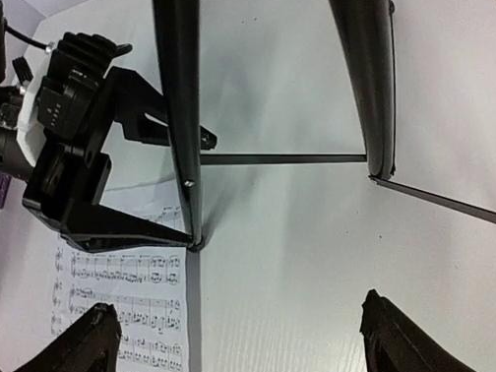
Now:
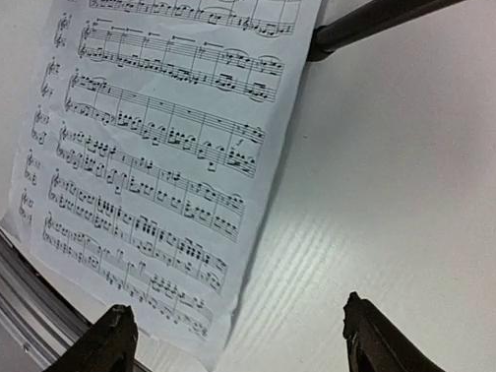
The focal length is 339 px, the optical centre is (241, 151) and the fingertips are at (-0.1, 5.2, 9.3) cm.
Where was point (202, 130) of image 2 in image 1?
[150, 310]
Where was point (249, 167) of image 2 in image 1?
[178, 325]
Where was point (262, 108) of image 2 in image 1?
[176, 288]
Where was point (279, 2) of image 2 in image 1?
[172, 220]
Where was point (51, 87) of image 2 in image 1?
[59, 298]
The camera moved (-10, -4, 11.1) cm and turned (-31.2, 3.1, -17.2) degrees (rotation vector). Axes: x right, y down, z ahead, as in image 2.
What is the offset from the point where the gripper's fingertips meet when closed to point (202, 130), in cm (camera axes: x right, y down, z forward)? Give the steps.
Same point in image 1: (150, 310)
Lens distortion: too large to triangulate
Estimated depth ≈ 21.8 cm
Right of the camera = (x − centre x) × depth / focal length = (202 − 241) × 21.8 / 339 = -2.5 cm
Down from the camera = (y − centre y) × depth / focal length = (130 − 151) × 21.8 / 339 = -1.4 cm
From the fingertips = (right, down, depth) − fingertips = (-2.5, -1.4, 21.8) − (-0.1, 5.2, 9.3) = (-2.4, -6.6, 12.5) cm
Is that point where the fingertips would close? no
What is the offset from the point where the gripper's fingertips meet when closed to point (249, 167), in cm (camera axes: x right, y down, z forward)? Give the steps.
Same point in image 1: (178, 325)
Lens distortion: too large to triangulate
Estimated depth ≈ 20.9 cm
Right of the camera = (x − centre x) × depth / focal length = (249 − 241) × 20.9 / 339 = 0.5 cm
Down from the camera = (y − centre y) × depth / focal length = (167 − 151) × 20.9 / 339 = 1.0 cm
From the fingertips = (right, down, depth) − fingertips = (0.5, 1.0, 20.9) − (-0.1, 5.2, 9.3) = (0.6, -4.2, 11.6) cm
Is that point where the fingertips would close? no
